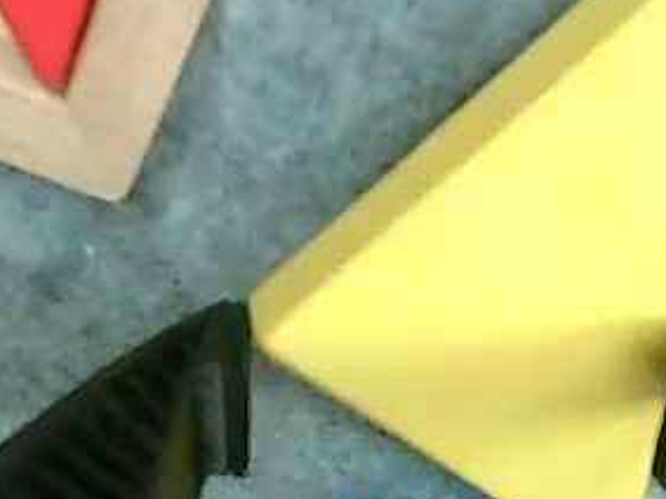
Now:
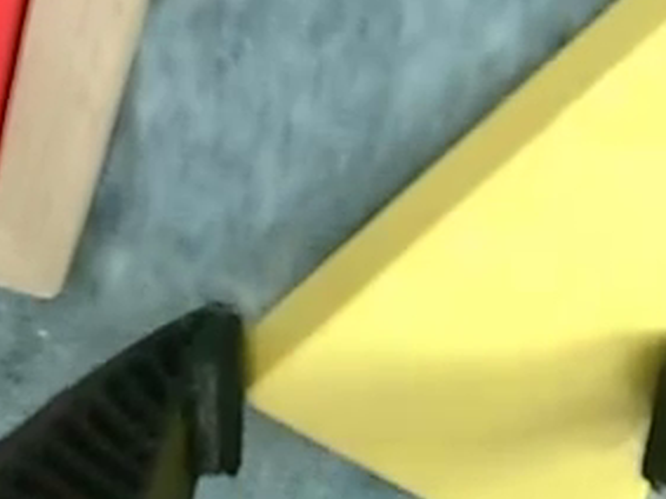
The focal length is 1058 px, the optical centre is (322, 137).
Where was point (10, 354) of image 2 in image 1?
[55, 268]
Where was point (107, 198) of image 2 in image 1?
[182, 106]
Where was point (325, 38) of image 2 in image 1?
out of view
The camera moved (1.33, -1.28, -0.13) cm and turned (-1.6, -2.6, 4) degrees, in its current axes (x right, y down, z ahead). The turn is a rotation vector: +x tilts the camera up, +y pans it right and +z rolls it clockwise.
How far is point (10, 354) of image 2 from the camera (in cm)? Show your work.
Match in image 1: (55, 268)
Lens distortion: small
Corrected for the turn = (55, 268) rotated by (1.6, 2.6, -4) degrees = (115, 253)
Disparity in x = 115 - 10 = 105 px
Pixels from centre = 115 - 322 = -207 px
Depth = (focal length * move right - pixels from centre * move ahead) / disparity = (1058 * 1.33 - (-207) * (-0.13)) / 105 = (1407.14 - 26.91) / 105 = 1380.23 / 105 = 13.1 cm
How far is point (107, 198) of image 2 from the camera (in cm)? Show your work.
Match in image 1: (182, 106)
Lens distortion: small
Corrected for the turn = (182, 106) rotated by (1.6, 2.6, -4) degrees = (228, 85)
Disparity in x = 228 - 107 = 121 px
Pixels from centre = 228 - 322 = -94 px
Depth = (focal length * move right - pixels from centre * move ahead) / disparity = (1058 * 1.33 - (-94) * (-0.13)) / 121 = (1407.14 - 12.22) / 121 = 1394.92 / 121 = 11.5 cm
